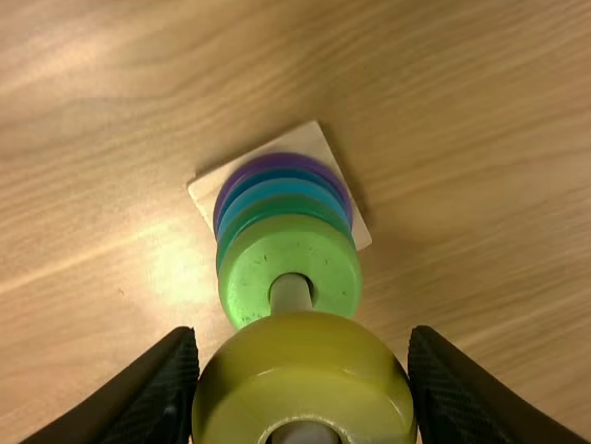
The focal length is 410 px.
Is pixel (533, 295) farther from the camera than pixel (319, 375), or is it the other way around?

pixel (533, 295)

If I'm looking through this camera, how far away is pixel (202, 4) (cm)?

23.1

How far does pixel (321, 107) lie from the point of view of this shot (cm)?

24.9

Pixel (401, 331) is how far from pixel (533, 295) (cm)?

9.9

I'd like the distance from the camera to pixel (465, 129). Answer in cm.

25.8

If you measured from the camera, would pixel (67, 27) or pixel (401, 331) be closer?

pixel (67, 27)

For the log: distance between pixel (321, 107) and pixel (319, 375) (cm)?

19.7

